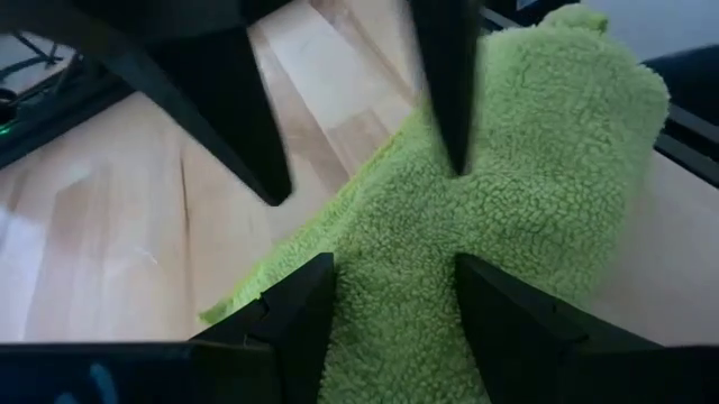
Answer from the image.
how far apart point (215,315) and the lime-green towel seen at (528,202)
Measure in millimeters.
around 115mm
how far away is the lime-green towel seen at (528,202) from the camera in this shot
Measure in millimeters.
around 108mm
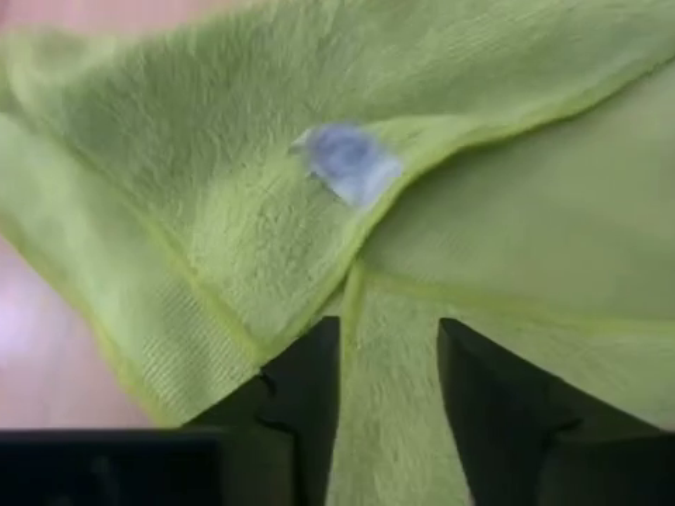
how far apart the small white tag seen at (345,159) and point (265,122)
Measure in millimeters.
around 32mm
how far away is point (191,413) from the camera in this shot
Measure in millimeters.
around 145mm
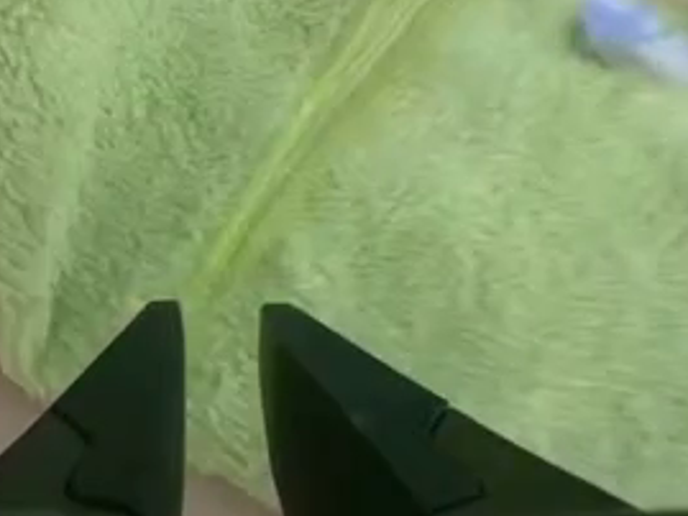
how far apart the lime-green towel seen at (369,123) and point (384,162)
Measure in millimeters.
around 8mm
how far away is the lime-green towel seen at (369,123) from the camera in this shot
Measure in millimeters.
around 168mm
